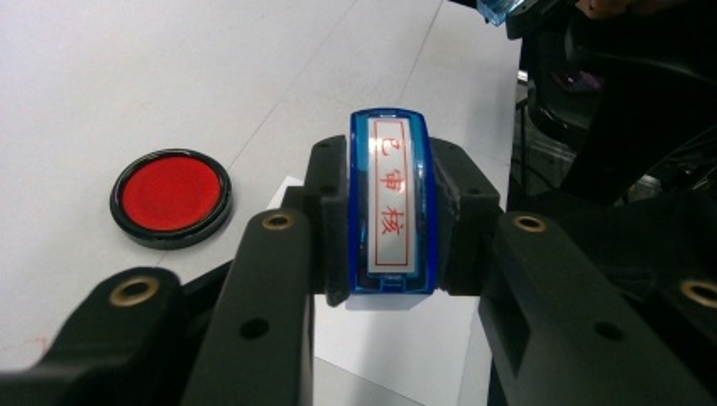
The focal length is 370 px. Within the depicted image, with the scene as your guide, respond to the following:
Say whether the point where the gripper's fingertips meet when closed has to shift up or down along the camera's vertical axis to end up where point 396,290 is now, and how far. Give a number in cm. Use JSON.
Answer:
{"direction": "down", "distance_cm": 2.5}

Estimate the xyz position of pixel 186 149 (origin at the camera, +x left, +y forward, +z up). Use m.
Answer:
(0.114, 0.243, 0.036)

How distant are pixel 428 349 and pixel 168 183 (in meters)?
0.19

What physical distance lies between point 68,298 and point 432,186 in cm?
20.6

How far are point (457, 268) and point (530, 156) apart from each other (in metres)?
1.25

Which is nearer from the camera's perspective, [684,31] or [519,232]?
[519,232]

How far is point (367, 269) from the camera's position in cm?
8.7

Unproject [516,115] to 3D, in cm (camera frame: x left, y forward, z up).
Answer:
(-46.4, 107.4, 25.6)

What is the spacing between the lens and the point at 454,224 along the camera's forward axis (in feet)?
0.27

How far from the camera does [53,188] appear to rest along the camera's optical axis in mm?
226

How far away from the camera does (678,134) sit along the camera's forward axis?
0.33 metres

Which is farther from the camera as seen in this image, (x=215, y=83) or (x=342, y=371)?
(x=215, y=83)

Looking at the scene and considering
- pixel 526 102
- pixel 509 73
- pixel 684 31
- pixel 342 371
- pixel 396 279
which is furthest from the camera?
pixel 526 102

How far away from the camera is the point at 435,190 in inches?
3.59

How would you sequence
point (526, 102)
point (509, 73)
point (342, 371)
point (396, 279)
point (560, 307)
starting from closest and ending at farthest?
point (560, 307)
point (396, 279)
point (342, 371)
point (509, 73)
point (526, 102)

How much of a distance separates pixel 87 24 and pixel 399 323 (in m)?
0.36

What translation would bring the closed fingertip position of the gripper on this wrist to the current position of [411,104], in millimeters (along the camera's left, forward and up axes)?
(-43, 223, 85)

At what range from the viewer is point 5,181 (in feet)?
0.73

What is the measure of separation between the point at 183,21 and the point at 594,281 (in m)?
0.40

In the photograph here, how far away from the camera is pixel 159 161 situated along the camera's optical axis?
9.26 inches

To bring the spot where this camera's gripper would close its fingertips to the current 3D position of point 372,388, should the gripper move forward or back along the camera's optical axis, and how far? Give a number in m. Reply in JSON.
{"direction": "forward", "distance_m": 0.084}

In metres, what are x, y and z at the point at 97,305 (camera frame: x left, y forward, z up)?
(0.041, 0.057, -0.016)

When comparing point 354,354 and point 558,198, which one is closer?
point 354,354

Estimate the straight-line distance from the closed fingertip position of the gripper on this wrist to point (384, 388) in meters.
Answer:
0.13

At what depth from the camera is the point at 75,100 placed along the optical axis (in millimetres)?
269

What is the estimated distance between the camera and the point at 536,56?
83.5 centimetres

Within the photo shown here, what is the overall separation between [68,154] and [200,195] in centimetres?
10.0
